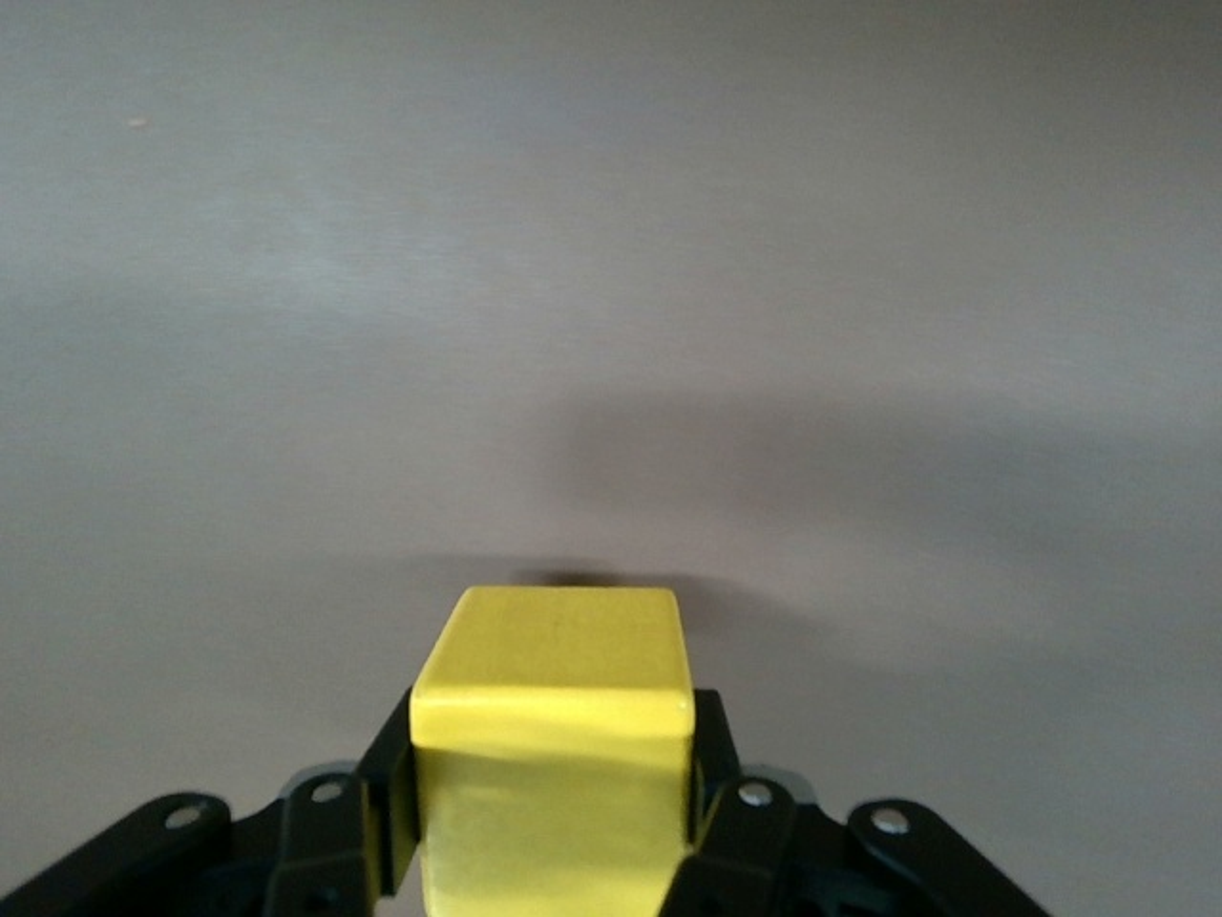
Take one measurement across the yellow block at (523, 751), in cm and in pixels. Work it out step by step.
Real size: about 4.7 cm
Endpoints: (417, 751), (690, 751)
Size in pixels = 690 - 417 = 273 px
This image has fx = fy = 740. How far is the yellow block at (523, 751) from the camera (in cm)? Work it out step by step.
Distance = focal length * real size / size in pixels = 740 * 4.7 / 273 = 12.7 cm
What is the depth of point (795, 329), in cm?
18.3
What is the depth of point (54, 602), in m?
0.21
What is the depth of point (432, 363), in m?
0.19
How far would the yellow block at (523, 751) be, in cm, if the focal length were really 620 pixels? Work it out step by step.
Distance = focal length * real size / size in pixels = 620 * 4.7 / 273 = 10.7 cm
